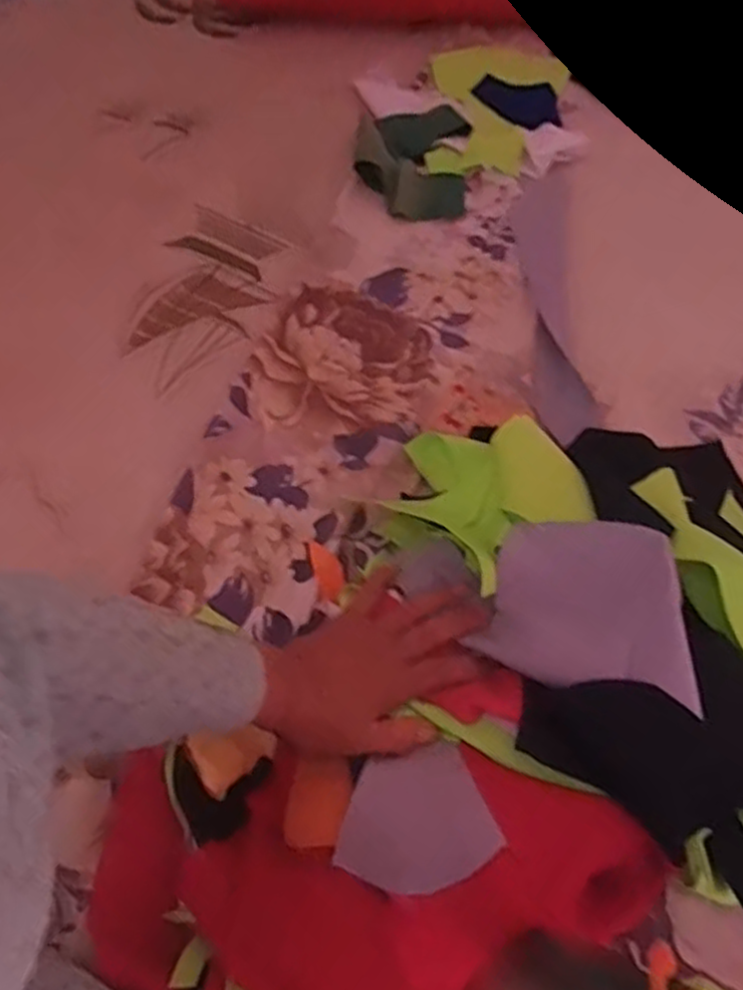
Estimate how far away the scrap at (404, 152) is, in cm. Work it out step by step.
Endpoints: (413, 113), (413, 222)
Real size ≈ 11.7 cm
Apparent size = 222 − 113 = 109 px
Focal length ≈ 760 px
Distance from the camera = focal length × real size ÷ apparent size = 760 × 11.7 ÷ 109 = 81.6 cm
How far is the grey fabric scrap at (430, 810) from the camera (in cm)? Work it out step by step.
Endpoints: (336, 844), (506, 843)
Real size ≈ 10.4 cm
Apparent size = √((506 − 336)² + (844 − 843)²) = 170 px
Distance from the camera = focal length × real size ÷ apparent size = 760 × 10.4 ÷ 170 = 46.5 cm
